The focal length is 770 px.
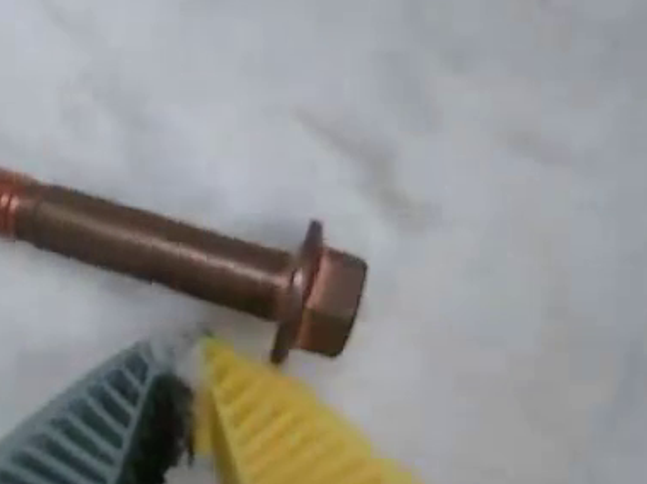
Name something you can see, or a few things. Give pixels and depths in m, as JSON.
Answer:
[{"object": "white table", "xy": [542, 11], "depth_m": 0.111}, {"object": "copper-coloured bolt", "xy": [113, 242], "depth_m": 0.109}]

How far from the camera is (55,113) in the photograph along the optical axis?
0.111m

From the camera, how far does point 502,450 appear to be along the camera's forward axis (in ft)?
0.413

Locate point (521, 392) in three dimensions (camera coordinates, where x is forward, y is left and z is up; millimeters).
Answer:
(124, -30, -23)

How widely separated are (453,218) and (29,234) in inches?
2.46

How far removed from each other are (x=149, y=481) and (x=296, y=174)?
48 mm

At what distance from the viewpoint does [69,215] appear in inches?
4.26

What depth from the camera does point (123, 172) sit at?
4.47 inches

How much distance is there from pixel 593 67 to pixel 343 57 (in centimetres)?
3.5

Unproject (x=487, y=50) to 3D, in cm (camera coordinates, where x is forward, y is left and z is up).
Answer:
(11.2, -2.3, 2.7)

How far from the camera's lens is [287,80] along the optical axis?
0.111 metres

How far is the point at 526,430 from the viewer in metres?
0.125

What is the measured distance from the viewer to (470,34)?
0.365ft

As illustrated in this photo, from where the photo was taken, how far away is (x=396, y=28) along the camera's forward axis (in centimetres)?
11.1

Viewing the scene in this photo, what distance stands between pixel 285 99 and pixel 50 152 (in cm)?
3.6
